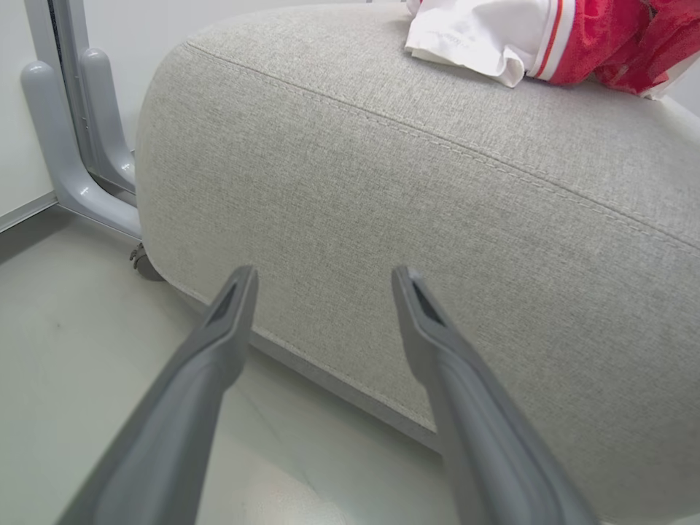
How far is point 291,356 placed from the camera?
1.129 feet

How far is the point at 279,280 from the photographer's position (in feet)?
0.914

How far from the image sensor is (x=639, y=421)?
0.218 metres

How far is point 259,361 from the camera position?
44.3 centimetres

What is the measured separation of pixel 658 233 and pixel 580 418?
0.408 ft

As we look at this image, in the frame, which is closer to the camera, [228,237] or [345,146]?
[345,146]

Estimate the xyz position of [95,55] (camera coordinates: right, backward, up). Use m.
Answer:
(-0.324, -0.424, 0.264)

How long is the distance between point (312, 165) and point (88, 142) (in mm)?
438

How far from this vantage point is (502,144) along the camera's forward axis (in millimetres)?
206

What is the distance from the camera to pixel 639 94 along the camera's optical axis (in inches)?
10.84

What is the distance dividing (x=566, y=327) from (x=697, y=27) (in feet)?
0.673

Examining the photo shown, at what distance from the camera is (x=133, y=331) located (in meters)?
0.428

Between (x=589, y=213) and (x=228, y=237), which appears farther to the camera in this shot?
(x=228, y=237)

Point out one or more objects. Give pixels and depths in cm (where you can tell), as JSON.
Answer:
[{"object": "seat", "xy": [453, 181], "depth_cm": 20.5}, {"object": "grey metal frame leg", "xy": [67, 168], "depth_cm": 44.3}, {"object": "small castor", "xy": [144, 263]}]

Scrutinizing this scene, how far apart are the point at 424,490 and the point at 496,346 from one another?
240 millimetres

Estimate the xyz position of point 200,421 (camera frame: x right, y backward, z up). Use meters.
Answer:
(-0.028, -0.067, -0.030)

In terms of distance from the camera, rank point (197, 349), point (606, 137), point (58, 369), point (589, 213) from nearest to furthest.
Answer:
1. point (197, 349)
2. point (589, 213)
3. point (606, 137)
4. point (58, 369)

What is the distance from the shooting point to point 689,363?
19.3 cm
